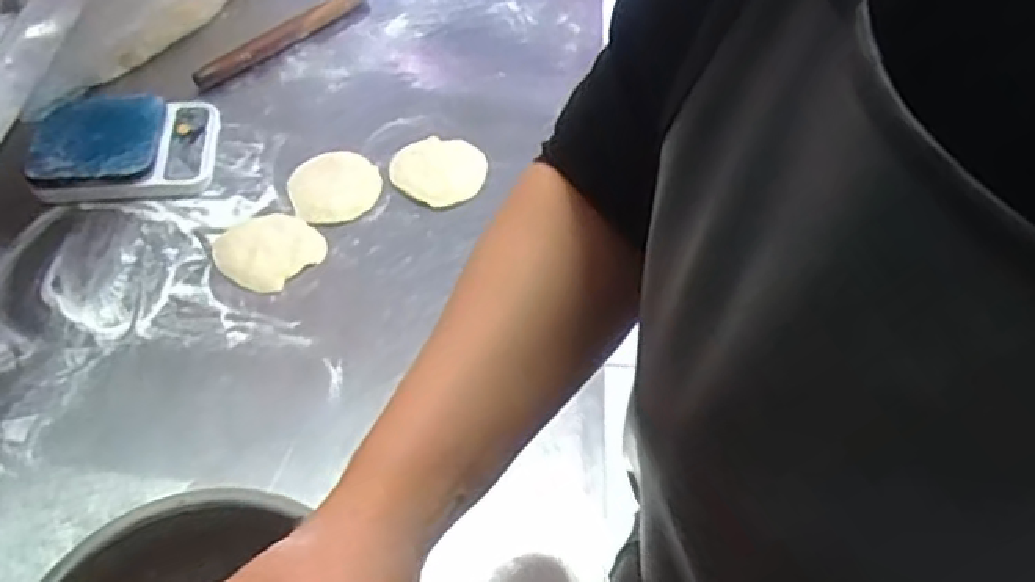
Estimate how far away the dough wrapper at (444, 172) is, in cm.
90.7
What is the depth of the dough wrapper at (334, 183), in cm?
89.7
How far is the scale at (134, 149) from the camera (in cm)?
91.5
